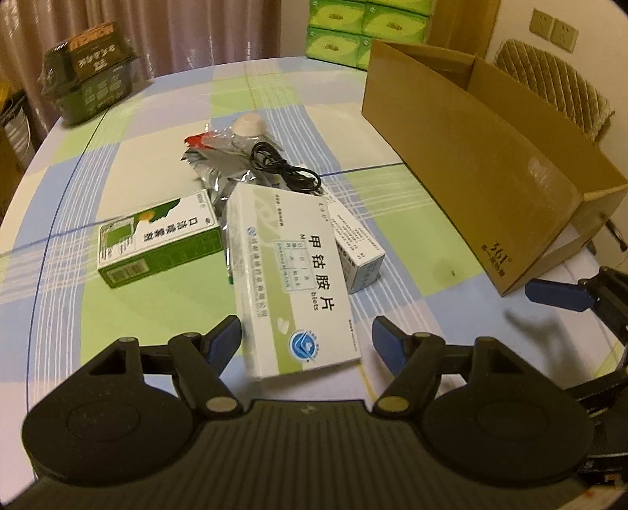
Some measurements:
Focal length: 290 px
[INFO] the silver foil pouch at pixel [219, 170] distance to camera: 9 inches
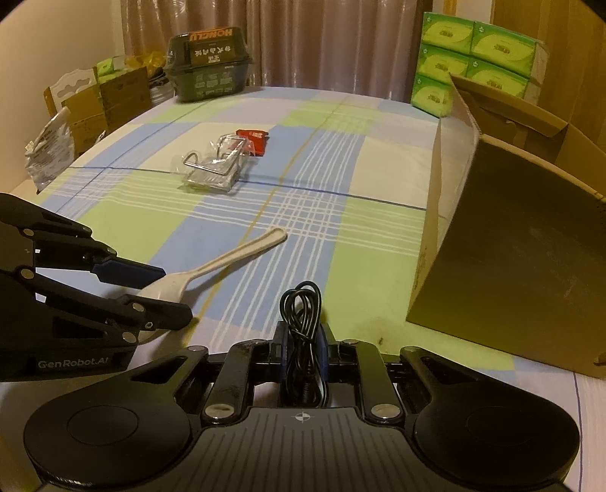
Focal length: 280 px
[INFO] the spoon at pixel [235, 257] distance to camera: 9 inches
